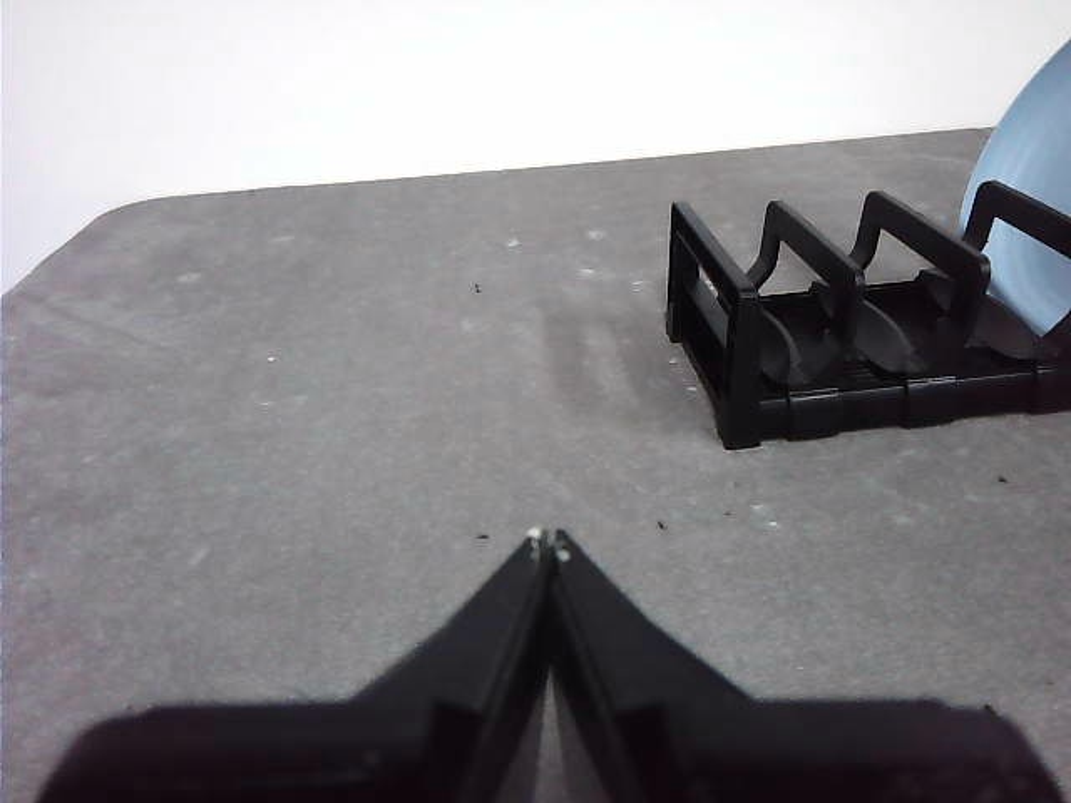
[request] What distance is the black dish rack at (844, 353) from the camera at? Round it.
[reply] 0.34 m.
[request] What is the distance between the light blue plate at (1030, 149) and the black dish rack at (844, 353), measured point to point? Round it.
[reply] 0.20 m.
